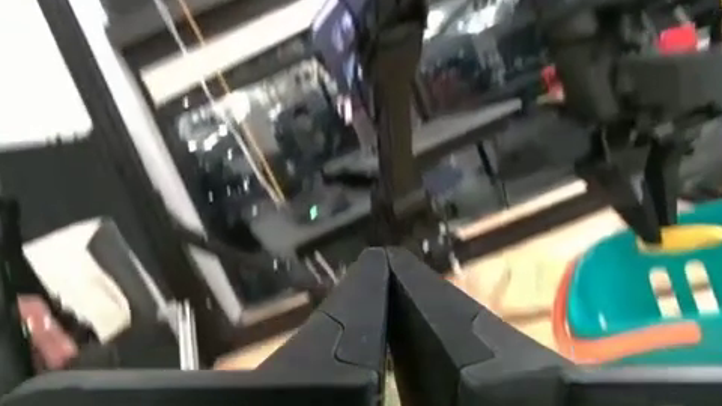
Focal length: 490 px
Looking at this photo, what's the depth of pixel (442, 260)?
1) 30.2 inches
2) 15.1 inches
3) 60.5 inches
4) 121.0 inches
1

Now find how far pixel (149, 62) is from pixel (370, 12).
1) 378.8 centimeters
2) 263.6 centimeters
1

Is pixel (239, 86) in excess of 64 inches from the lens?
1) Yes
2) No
1

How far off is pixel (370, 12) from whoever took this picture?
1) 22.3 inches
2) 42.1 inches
1

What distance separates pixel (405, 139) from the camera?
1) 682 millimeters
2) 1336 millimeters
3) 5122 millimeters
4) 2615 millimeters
1

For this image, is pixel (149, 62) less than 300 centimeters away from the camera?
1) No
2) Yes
1

